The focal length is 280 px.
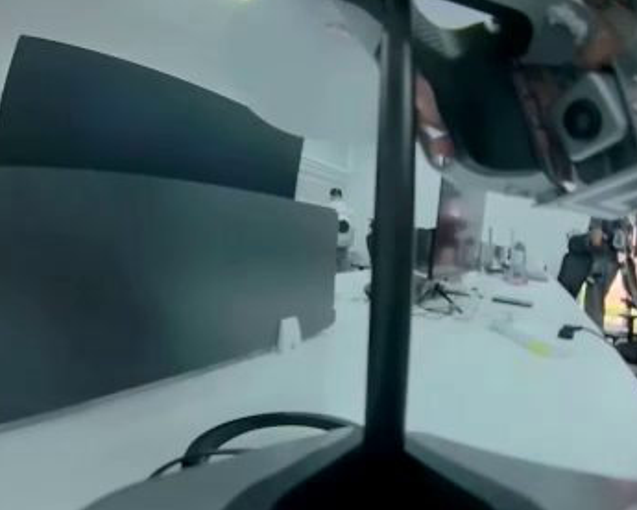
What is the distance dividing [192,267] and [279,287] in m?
0.154

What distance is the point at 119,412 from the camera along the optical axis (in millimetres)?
274

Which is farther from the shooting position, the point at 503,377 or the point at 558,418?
the point at 503,377

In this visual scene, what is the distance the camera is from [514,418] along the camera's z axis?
0.245m

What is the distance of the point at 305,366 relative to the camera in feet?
1.377

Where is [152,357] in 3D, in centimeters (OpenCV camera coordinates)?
(-22.3, 12.7, 33.4)

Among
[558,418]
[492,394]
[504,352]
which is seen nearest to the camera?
[558,418]

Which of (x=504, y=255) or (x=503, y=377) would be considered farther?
(x=504, y=255)

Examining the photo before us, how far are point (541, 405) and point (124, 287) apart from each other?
0.553 m

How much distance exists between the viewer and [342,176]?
511.5 centimetres

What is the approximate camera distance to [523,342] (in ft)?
1.590

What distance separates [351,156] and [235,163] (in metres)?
4.806

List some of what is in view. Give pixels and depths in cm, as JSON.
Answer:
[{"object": "thin black stem", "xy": [386, 200], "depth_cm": 8.7}]

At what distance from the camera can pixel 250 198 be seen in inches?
16.78

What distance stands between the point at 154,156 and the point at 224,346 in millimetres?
369

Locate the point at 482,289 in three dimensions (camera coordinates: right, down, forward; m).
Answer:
(0.816, 0.154, 1.228)

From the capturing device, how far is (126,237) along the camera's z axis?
1.012ft

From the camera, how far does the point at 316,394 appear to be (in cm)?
33.6
